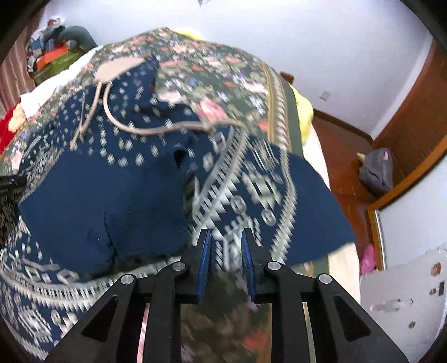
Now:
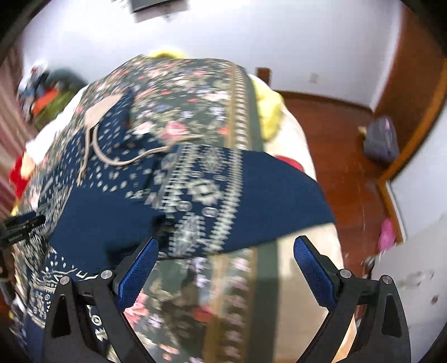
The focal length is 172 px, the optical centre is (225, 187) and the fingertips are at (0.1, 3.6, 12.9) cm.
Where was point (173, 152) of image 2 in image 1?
[223, 133]
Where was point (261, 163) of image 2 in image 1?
[305, 170]
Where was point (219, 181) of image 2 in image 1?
[274, 182]
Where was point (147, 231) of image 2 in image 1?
[181, 229]
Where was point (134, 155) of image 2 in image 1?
[158, 125]
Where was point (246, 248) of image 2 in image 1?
[306, 263]
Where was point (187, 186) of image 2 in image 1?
[242, 178]
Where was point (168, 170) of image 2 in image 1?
[221, 153]
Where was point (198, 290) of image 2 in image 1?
[250, 313]
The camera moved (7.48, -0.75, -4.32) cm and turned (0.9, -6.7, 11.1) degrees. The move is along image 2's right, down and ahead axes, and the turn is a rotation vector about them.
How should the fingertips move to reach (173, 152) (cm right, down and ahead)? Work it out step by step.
Same point in image 1: (223, 133)
Lens distortion: small
Corrected for the turn = (223, 133) rotated by (-0.9, 6.7, -11.1) degrees = (233, 135)
Disparity in x = 233 − 173 = 60 px
Pixels from centre = 233 − 225 = 8 px
Depth = (focal length × move right − pixels from centre × move ahead) / disparity = (172 × 7.48 − 8 × (-4.32)) / 60 = (1286.56 − (-34.56)) / 60 = 1321.12 / 60 = 22.0 cm
Right of the camera ≈ -6.9 cm
Down from the camera ≈ -4.7 cm
Offset = (right, down, depth) − fingertips = (-6.9, -4.7, 22.0) − (0.1, 3.6, 12.9) = (-7.0, -8.3, 9.1) cm
Between the fingers? no
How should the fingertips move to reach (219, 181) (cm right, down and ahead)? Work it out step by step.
Same point in image 1: (274, 182)
Lens distortion: small
Corrected for the turn = (274, 182) rotated by (-0.9, 6.7, -11.1) degrees = (295, 173)
Disparity in x = 295 − 219 = 76 px
Pixels from centre = 295 − 225 = 70 px
Depth = (focal length × move right − pixels from centre × move ahead) / disparity = (172 × 7.48 − 70 × (-4.32)) / 76 = (1286.56 − (-302.4)) / 76 = 1588.96 / 76 = 20.9 cm
Right of the camera = (x − centre x) × depth / focal length = (219 − 225) × 20.9 / 172 = -0.7 cm
Down from the camera = (y − centre y) × depth / focal length = (181 − 187) × 20.9 / 172 = -0.7 cm
Offset = (right, down, depth) − fingertips = (-0.7, -0.7, 20.9) − (0.1, 3.6, 12.9) = (-0.8, -4.3, 8.0) cm
Between the fingers? no
